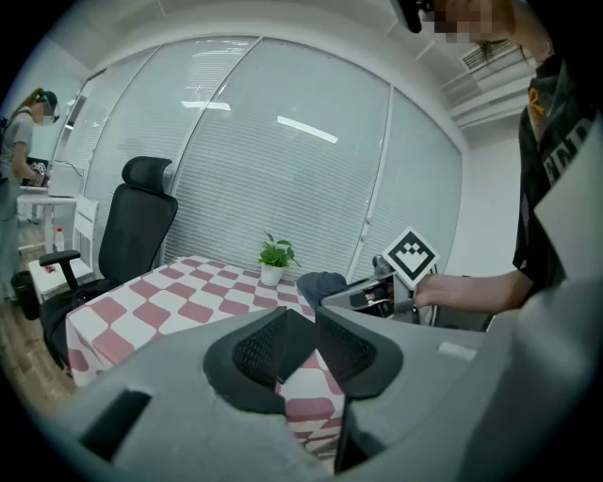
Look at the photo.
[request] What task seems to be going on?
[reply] Working at a table with hand-held grippers
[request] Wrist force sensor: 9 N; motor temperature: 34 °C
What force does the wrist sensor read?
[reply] The wrist force sensor reads 9 N.
[request] Give the depth of the cloth at (318, 281) relative to the camera.
[reply] It's 9.6 inches away.
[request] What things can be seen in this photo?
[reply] In view are a potted plant, a checkered tablecloth, a black office chair, a dark blue-grey item, a device with a black-and-white square marker, glass partitions with blinds, a bottle, a bin, and two people.
[request] What is the distance between the camera and pixel (276, 121)?
[reply] 25.1 inches, roughly.
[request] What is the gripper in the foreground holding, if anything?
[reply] The gripper in the foreground doesn't appear to be holding anything.
[request] How far does pixel (179, 314) lie from the point of view of this shot?
[reply] It's roughly 10.1 inches from the lens.
